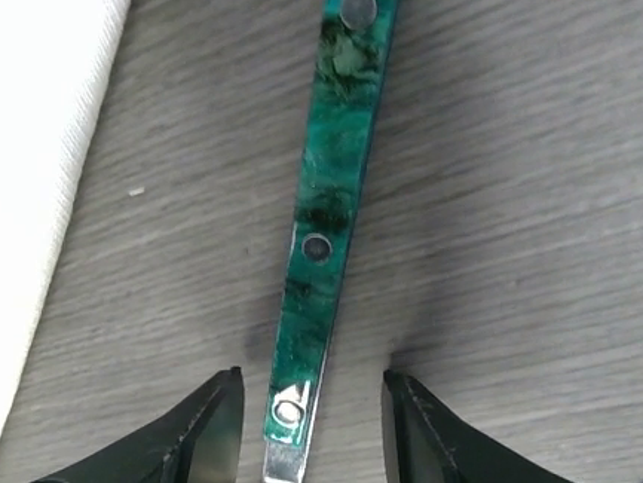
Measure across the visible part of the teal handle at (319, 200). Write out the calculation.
Actual size ≈ 1.3 cm
Opposite edges: (297, 196), (359, 208)
Size in pixels = sqrt((359 - 297)^2 + (208 - 196)^2) = 63 px
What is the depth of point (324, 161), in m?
0.111
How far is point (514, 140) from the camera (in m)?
0.113
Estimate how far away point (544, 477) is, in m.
0.082
